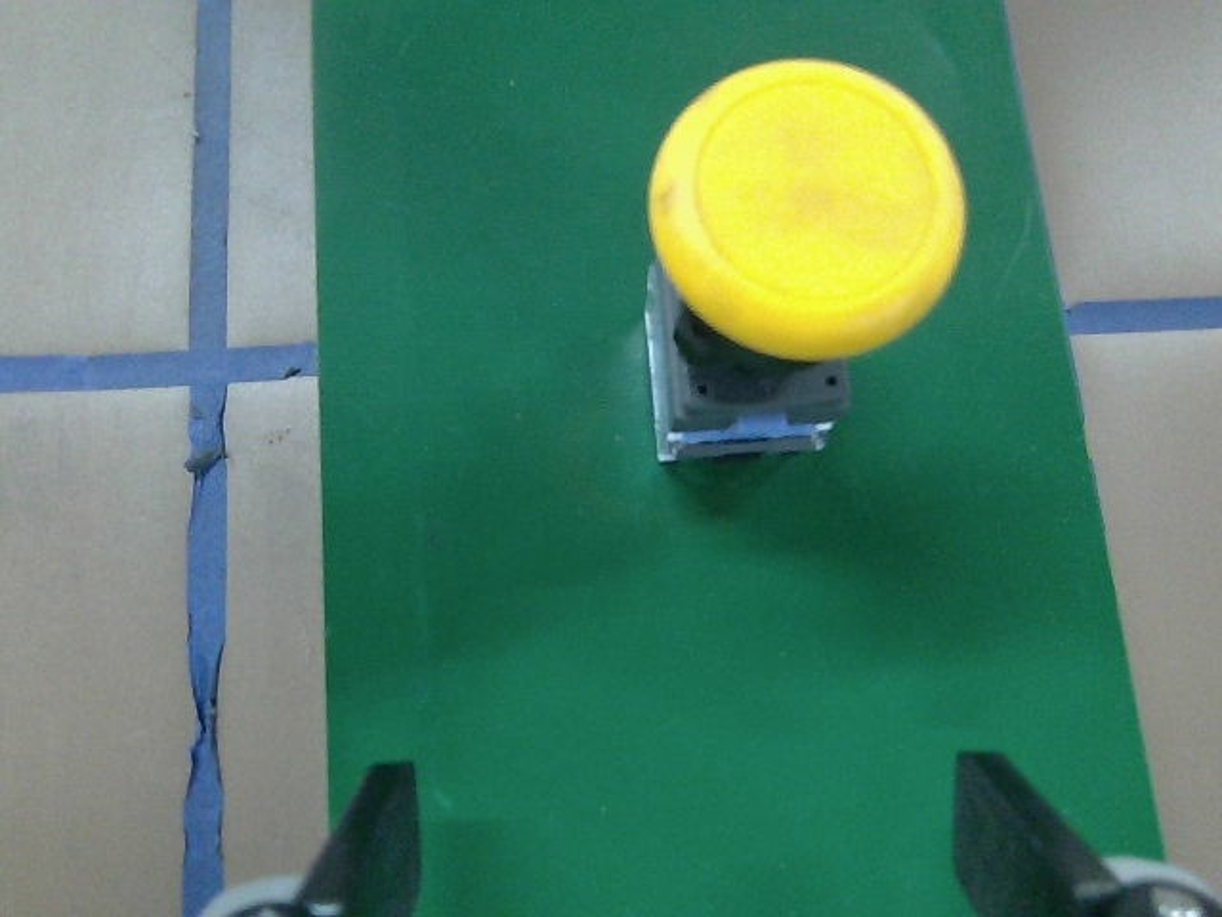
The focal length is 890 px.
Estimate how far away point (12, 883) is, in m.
0.214
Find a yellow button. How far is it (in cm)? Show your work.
Position in the image: (808, 218)
Opposite edges: (650, 210), (963, 210)
Span in pixels = 963 - 650 = 313 px
True span ≈ 4.4 cm
Distance from the camera = focal length · true span / span in pixels = 890 · 4.4 / 313 = 12.5 cm
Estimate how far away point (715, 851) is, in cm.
15.7
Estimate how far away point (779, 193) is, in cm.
12.4
